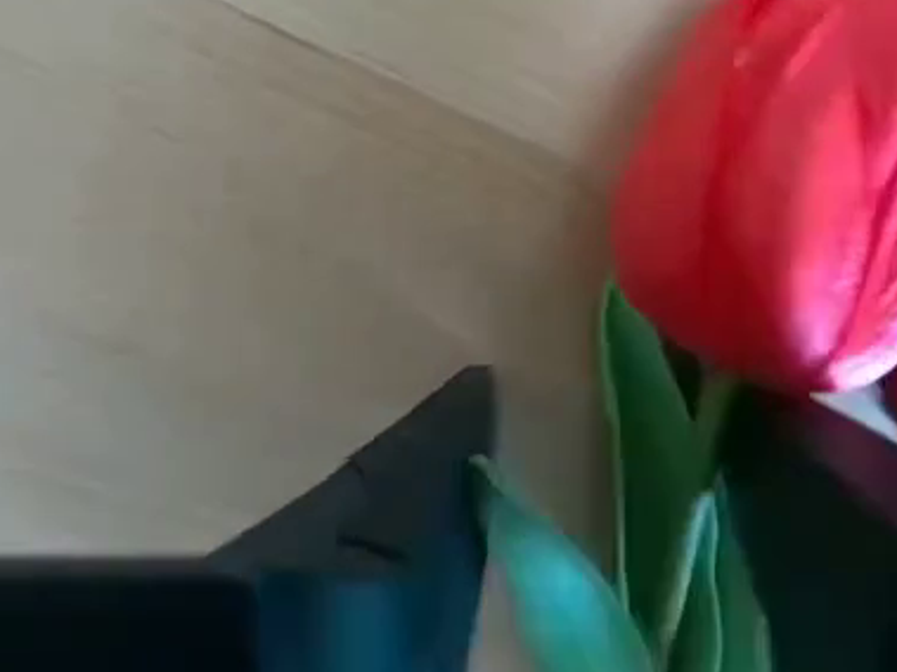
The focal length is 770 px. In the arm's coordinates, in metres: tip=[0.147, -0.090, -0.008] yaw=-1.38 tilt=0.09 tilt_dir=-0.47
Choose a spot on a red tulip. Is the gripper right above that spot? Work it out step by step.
Red tulip: at (805, 185)
Where the gripper would land: (596, 403)
Error right in the picture ~ 0.016 m
Error up in the picture ~ 0.036 m
Picture right, in the arm's axes = (cos(yaw), sin(yaw)) = (cos(-1.38), sin(-1.38)) = (0.190, -0.982)
Picture up, in the arm's axes = (-sin(yaw), cos(yaw)) = (0.982, 0.190)
Move = error right * picture right + error up * picture up = 0.016 * (0.190, -0.982) + 0.036 * (0.982, 0.190) = (0.038, -0.009) m
Target = tip + move = (0.147, -0.090) + (0.038, -0.009) = (0.185, -0.099) m
Length of the move = sqrt(0.038**2 + (-0.009)**2) = 0.039 m
Lined up (within 0.02 m)? 0.039 >= 0.02, so no
